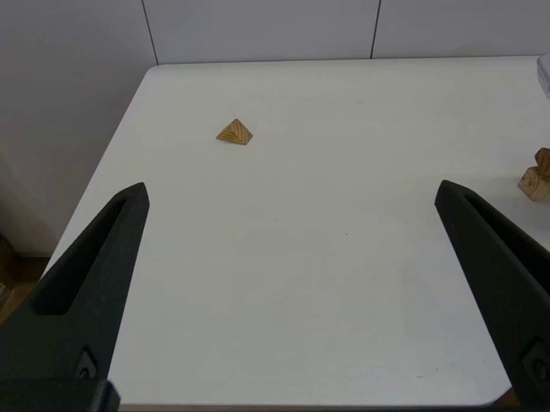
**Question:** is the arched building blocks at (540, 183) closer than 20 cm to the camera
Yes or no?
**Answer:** No.

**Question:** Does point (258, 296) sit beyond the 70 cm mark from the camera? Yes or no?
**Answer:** No.

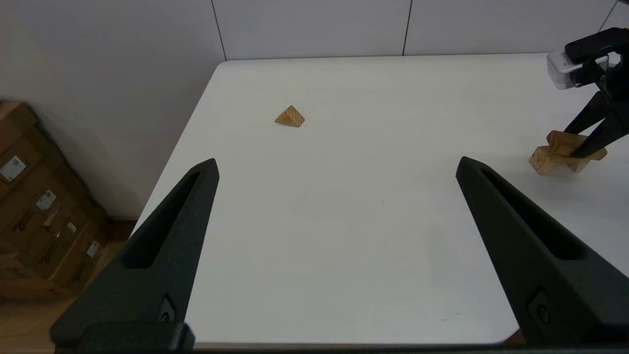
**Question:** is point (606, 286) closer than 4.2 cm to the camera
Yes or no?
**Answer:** No.

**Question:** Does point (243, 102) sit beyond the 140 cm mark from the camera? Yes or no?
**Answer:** No.

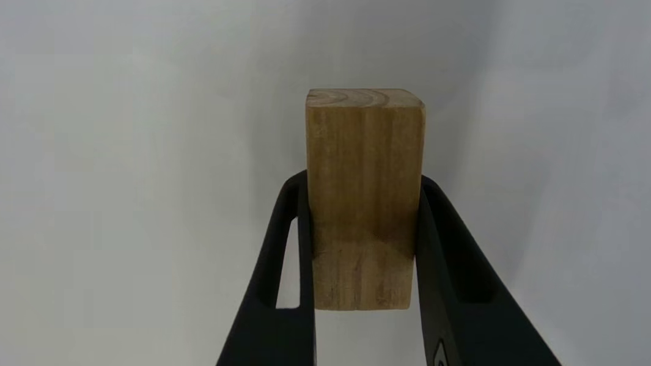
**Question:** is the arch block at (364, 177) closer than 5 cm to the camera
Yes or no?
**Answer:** No.

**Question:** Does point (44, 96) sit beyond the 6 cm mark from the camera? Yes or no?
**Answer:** Yes.

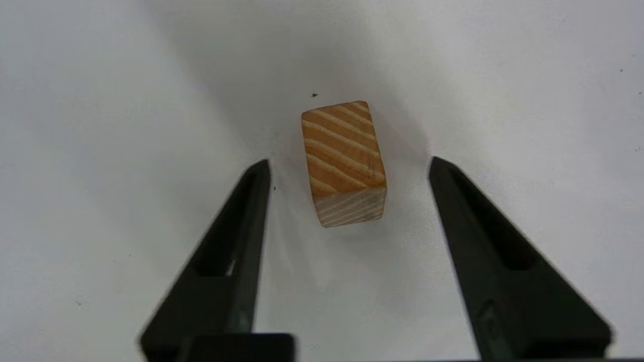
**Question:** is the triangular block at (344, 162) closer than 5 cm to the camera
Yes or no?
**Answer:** No.

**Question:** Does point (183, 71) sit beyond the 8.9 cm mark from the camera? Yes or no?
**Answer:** Yes.

